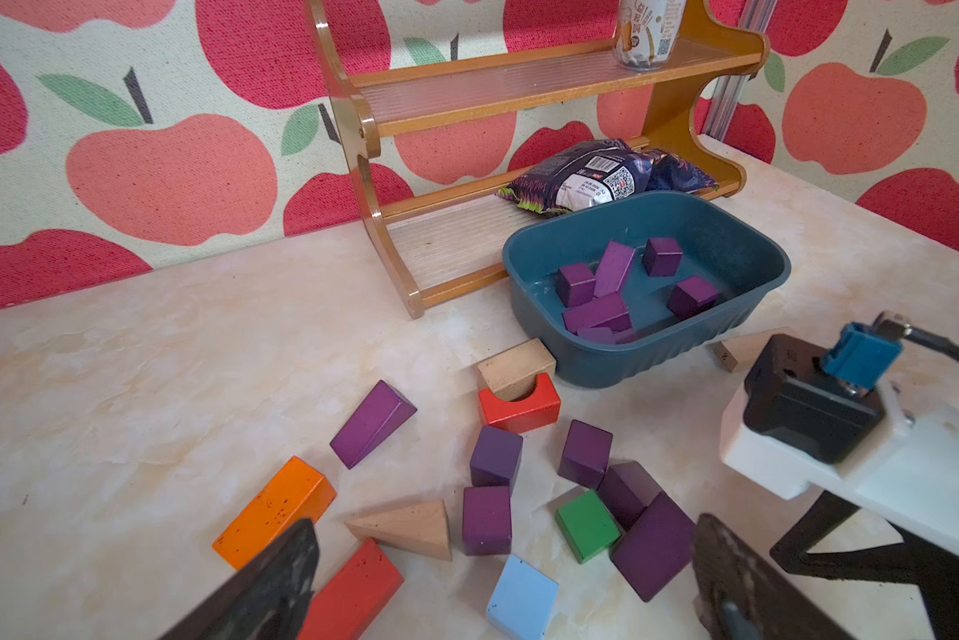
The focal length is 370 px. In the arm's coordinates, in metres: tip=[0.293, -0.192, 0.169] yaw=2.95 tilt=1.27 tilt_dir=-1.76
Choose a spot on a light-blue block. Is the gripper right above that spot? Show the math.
Light-blue block: pixel (523, 597)
Going straight down, the gripper lands at: (498, 627)
Gap right in the image ≈ 0.013 m
Gap up in the image ≈ 0.012 m
Image right, in the arm's axes = (cos(yaw), sin(yaw)) = (cos(2.95), sin(2.95)) = (-0.982, 0.190)
Image up, in the arm's axes = (-sin(yaw), cos(yaw)) = (-0.190, -0.982)
Move = gap right × image right + gap up × image up = 0.013 × (-0.982, 0.190) + 0.012 × (-0.190, -0.982) = (-0.015, -0.009) m
Target = tip + move = (0.293, -0.192) + (-0.015, -0.009) = (0.278, -0.201) m
Distance to move = √((-0.015)² + (-0.009)²) = 0.017 m
Lined up (within 0.02 m)? 0.017 < 0.02, so yes
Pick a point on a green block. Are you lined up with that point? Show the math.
Green block: pixel (585, 521)
Going straight down, the gripper lands at: (498, 627)
Gap right in the image ≈ 0.054 m
Gap up in the image ≈ 0.052 m
Image right, in the arm's axes = (cos(yaw), sin(yaw)) = (cos(2.95), sin(2.95)) = (-0.982, 0.190)
Image up, in the arm's axes = (-sin(yaw), cos(yaw)) = (-0.190, -0.982)
Move = gap right × image right + gap up × image up = 0.054 × (-0.982, 0.190) + 0.052 × (-0.190, -0.982) = (-0.063, -0.041) m
Target = tip + move = (0.293, -0.192) + (-0.063, -0.041) = (0.230, -0.233) m
Distance to move = √((-0.063)² + (-0.041)²) = 0.075 m
Lined up (within 0.02 m)? 0.075 ≥ 0.02, so no
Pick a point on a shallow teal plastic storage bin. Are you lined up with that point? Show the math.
Shallow teal plastic storage bin: pixel (728, 253)
Going straight down, the gripper lands at: (498, 627)
Gap right in the image ≈ 0.234 m
Gap up in the image ≈ 0.282 m
Image right, in the arm's axes = (cos(yaw), sin(yaw)) = (cos(2.95), sin(2.95)) = (-0.982, 0.190)
Image up, in the arm's axes = (-sin(yaw), cos(yaw)) = (-0.190, -0.982)
Move = gap right × image right + gap up × image up = 0.234 × (-0.982, 0.190) + 0.282 × (-0.190, -0.982) = (-0.283, -0.232) m
Target = tip + move = (0.293, -0.192) + (-0.283, -0.232) = (0.010, -0.424) m
Distance to move = √((-0.283)² + (-0.232)²) = 0.366 m
Lined up (within 0.02 m)? 0.366 ≥ 0.02, so no
